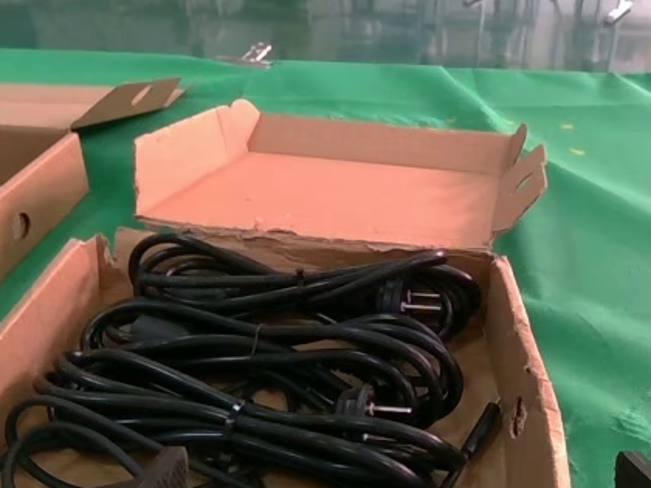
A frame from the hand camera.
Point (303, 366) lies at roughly 31.5 cm from the camera.
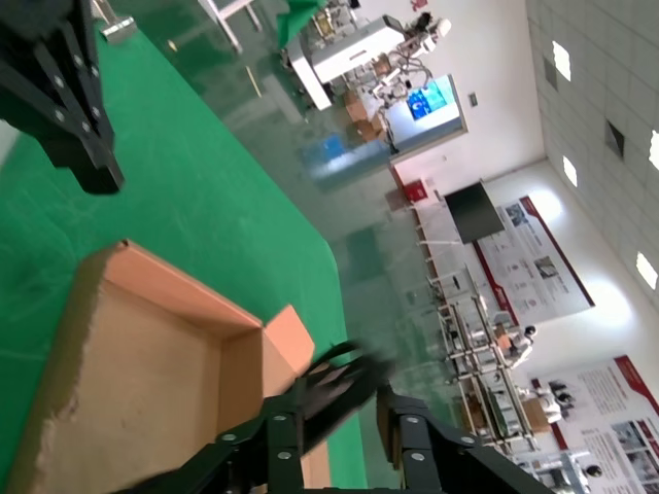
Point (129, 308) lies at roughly 35.5 cm from the camera.
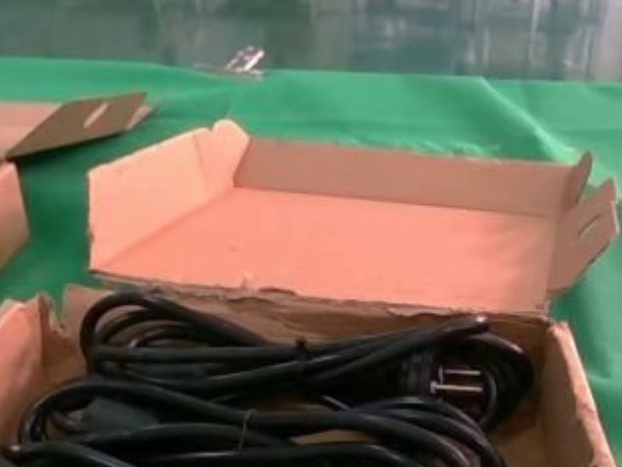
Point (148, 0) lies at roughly 350.7 cm from the camera.
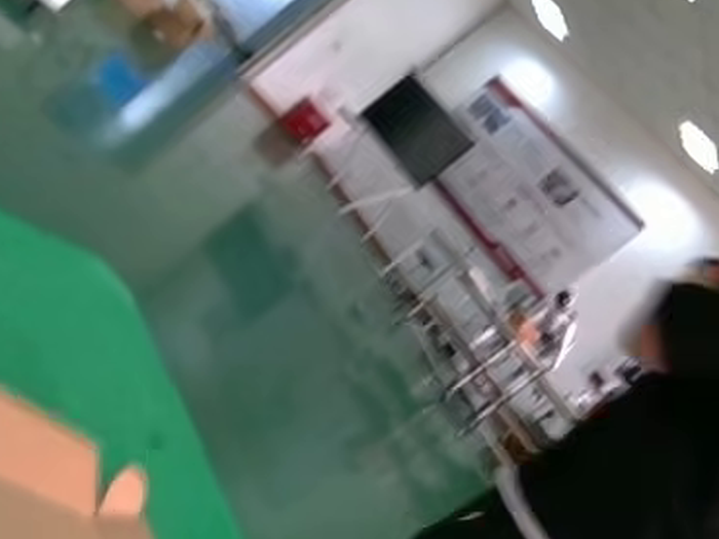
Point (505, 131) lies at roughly 646.6 cm from the camera.
